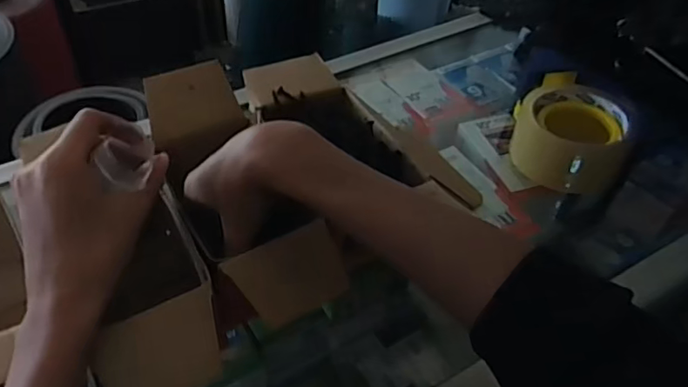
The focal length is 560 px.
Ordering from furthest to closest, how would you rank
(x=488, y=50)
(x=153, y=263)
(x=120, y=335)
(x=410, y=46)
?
(x=488, y=50)
(x=410, y=46)
(x=153, y=263)
(x=120, y=335)

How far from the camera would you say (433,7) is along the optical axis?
1076mm

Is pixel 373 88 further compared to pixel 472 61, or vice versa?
pixel 472 61

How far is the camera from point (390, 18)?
107.6 centimetres

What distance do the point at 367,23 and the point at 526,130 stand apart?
2.239 ft

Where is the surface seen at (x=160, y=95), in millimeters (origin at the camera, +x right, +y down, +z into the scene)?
(-138, -74, 417)

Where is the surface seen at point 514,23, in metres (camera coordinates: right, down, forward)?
(0.220, -0.220, 0.751)

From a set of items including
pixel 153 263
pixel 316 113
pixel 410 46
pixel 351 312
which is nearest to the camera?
pixel 153 263

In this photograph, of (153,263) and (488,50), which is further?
(488,50)

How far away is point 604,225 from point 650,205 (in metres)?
0.05

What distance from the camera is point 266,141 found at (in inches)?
12.35

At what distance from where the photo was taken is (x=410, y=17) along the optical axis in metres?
1.06

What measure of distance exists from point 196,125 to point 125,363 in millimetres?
191

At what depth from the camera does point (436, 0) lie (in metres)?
1.07

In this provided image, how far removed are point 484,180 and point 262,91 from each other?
0.23m

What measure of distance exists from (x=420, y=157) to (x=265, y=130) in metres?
0.26

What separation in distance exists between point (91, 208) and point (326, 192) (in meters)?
0.12

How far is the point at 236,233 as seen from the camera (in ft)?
1.14

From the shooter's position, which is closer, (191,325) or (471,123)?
(191,325)

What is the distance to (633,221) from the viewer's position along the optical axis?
2.114ft

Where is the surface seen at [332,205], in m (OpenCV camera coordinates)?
(-0.007, 0.007, 0.303)

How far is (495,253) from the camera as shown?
0.30 metres

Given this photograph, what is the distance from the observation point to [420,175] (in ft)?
1.39
